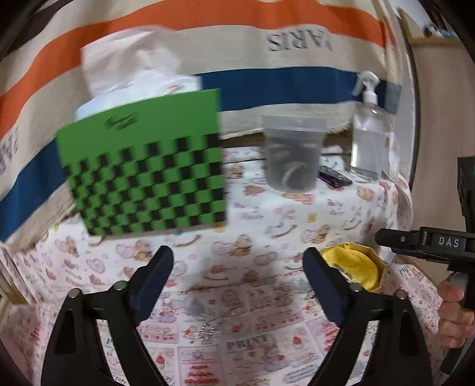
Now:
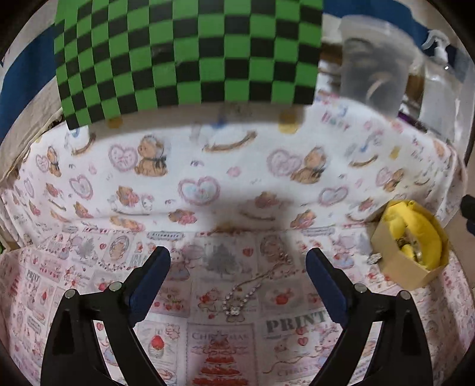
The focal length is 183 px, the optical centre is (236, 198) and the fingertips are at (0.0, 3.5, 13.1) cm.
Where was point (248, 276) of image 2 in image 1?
[213, 316]
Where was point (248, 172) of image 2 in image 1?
[201, 256]
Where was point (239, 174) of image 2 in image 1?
[196, 257]
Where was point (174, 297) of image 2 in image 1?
[168, 332]
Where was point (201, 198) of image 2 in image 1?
[177, 272]
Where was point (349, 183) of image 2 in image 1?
[276, 248]
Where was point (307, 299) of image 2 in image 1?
[254, 328]
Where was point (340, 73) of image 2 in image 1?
[267, 161]
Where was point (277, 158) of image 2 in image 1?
[217, 246]
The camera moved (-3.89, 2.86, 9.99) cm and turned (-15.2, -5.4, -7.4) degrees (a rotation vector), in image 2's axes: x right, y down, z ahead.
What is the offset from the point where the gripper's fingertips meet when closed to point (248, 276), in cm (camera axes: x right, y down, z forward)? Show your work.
Match in image 1: (213, 316)
Lens distortion: too large to triangulate
Estimated depth ≈ 15.9 cm
Right of the camera ≈ 1.2 cm
Down from the camera ≈ 7.3 cm
Offset = (right, down, depth) - fingertips = (1.2, 7.3, 15.9) - (0.0, 3.5, 13.1) = (1.2, 3.8, 2.8) cm
Would the fingertips close on that exact spot? no
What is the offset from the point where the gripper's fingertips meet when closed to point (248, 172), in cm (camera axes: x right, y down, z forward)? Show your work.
Match in image 1: (201, 256)
Lens distortion: too large to triangulate
Estimated depth ≈ 14.7 cm
Right of the camera = (x - centre x) * depth / focal length = (248 - 236) * 14.7 / 183 = 1.0 cm
Down from the camera = (y - centre y) * depth / focal length = (172 - 198) * 14.7 / 183 = -2.1 cm
Offset = (right, down, depth) - fingertips = (1.0, -2.1, 14.7) - (0.0, 3.5, 13.1) = (1.0, -5.6, 1.6) cm
Would the fingertips close on that exact spot? no
